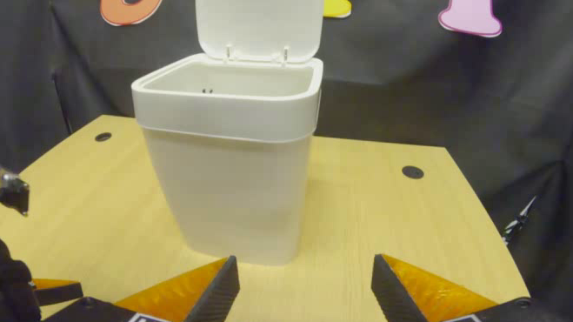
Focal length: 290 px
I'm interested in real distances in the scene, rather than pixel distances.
The distance of the spot at (103,17) from the spot at (413,63) is about 0.897 m.
Between the bin at (231,166) and the spot at (165,286), the one lying at greater depth is the bin at (231,166).
The spot at (103,17) sits 0.631 m from the camera.
From where the picture was taken, the spot at (103,201) is about 0.457 m away.
